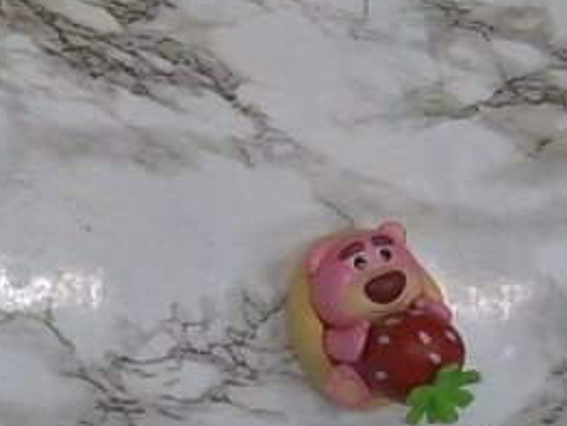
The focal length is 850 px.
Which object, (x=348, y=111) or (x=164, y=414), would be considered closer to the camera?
(x=164, y=414)

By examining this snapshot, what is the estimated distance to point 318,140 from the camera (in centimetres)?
31.1

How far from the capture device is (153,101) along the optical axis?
0.299m

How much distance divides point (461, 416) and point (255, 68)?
14.5cm

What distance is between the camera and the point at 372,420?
0.297 meters

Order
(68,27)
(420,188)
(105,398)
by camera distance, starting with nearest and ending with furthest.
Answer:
(105,398) < (68,27) < (420,188)

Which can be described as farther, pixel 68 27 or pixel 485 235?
pixel 485 235

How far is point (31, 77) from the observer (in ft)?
0.955

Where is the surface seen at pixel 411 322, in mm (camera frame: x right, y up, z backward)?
(38, -33, -255)

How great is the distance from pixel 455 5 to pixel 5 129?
0.559ft

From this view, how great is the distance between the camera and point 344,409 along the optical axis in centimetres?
29.5

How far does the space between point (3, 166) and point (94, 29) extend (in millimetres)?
56

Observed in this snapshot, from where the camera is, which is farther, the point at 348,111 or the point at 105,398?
the point at 348,111

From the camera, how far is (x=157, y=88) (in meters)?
0.301

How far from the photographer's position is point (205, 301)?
291 millimetres

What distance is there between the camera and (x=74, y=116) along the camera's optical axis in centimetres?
29.2

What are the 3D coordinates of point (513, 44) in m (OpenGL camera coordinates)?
(0.087, 0.063, -0.337)

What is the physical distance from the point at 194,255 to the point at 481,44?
5.37 inches

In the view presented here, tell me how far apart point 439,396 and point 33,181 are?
0.488 ft

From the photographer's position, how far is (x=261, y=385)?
29.0cm

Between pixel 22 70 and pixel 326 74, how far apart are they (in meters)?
0.105

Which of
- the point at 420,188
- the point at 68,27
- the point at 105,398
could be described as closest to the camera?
the point at 105,398

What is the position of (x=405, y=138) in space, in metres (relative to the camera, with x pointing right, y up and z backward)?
(0.044, 0.026, -0.320)
